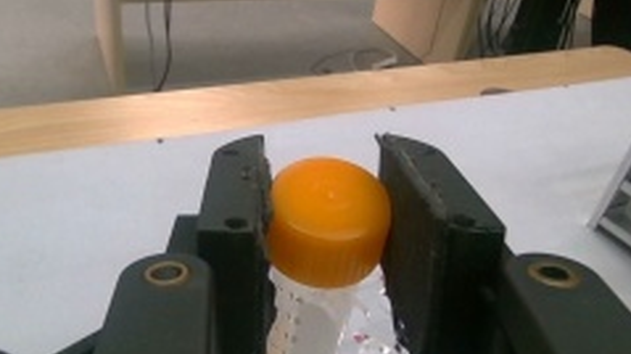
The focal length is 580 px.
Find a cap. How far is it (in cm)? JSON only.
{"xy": [328, 231], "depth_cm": 9.5}
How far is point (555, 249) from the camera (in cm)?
36.3
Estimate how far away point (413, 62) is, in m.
2.128
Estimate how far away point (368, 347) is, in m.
0.207
